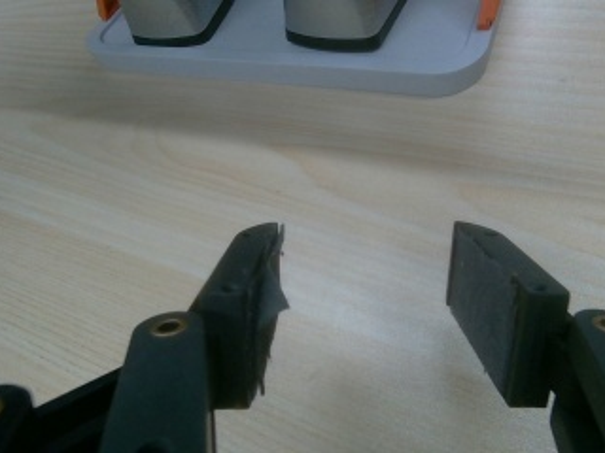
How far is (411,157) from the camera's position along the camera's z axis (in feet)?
0.54

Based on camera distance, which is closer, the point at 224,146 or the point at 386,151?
the point at 386,151

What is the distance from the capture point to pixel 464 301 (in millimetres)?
91

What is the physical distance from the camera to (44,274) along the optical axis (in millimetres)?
185

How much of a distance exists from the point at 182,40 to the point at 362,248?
163 mm

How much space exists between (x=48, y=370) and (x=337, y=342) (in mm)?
111

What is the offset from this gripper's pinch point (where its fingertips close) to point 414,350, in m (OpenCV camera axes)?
(0.019, 0.032, 0.015)

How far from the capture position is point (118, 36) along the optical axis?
10.10 inches

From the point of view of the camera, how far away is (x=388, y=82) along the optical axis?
0.18 m

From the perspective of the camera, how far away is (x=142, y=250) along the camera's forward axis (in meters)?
0.18

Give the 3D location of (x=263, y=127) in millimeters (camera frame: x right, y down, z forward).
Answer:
(-18, -47, 196)

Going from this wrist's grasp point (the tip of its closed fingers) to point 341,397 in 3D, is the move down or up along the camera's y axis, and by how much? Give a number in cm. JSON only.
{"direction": "down", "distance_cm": 4.6}

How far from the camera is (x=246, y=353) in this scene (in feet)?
0.23

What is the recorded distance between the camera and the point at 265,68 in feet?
0.68

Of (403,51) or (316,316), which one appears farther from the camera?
(403,51)

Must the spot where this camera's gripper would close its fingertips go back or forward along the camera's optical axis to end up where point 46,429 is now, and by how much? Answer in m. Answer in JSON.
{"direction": "back", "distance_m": 0.054}

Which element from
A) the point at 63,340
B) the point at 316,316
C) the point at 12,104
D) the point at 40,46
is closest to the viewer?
the point at 316,316

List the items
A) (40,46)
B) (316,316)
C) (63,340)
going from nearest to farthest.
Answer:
(316,316), (63,340), (40,46)

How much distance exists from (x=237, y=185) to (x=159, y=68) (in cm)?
10.6

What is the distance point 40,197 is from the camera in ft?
0.70

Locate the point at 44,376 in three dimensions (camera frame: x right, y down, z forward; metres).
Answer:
(-0.096, 0.056, 0.158)

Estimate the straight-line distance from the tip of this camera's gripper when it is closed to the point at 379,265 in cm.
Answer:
3.5

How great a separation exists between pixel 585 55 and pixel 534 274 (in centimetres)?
14.8

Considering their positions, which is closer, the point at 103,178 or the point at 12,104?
the point at 103,178

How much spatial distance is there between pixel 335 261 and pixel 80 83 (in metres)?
0.21

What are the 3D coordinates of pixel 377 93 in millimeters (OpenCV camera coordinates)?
(35, -61, 187)

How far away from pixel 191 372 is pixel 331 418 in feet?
0.27
